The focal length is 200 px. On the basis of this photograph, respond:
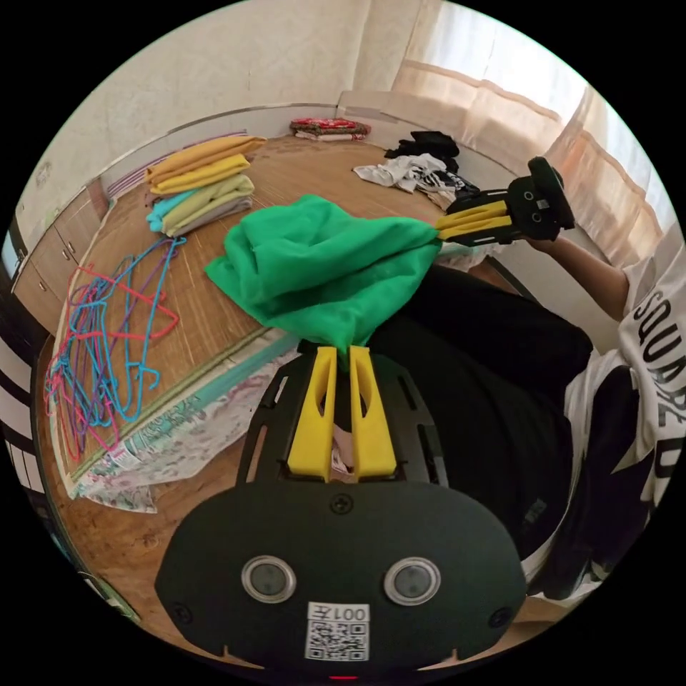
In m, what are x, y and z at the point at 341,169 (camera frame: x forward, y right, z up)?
(0.673, -0.025, 0.775)

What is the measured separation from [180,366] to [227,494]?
27.5 centimetres

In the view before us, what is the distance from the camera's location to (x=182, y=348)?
241 millimetres

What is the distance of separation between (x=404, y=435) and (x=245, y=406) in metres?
0.352

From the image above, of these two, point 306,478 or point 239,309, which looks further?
point 239,309

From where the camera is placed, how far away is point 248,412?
0.377m

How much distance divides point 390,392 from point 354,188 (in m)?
0.733

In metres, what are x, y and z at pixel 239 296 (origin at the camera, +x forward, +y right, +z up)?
(0.259, -0.153, 0.074)

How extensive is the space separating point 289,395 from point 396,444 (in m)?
0.050

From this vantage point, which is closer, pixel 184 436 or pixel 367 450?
pixel 367 450

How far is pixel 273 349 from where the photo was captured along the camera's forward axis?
11.22 inches

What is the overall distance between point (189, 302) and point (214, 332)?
0.097 m

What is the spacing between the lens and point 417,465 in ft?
0.200

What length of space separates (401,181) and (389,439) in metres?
0.905

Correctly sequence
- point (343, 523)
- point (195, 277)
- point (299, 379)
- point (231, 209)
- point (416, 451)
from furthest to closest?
1. point (231, 209)
2. point (195, 277)
3. point (299, 379)
4. point (416, 451)
5. point (343, 523)

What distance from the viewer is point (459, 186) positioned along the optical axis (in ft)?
1.996

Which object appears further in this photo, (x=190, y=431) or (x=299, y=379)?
(x=190, y=431)

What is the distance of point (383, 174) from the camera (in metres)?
0.590

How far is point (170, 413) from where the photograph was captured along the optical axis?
0.682ft

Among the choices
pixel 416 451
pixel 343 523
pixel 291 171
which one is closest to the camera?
pixel 343 523

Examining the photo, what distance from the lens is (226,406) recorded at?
0.283 metres

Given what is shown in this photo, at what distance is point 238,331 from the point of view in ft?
0.856

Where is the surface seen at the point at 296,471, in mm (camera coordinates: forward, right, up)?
(61, -18, -43)
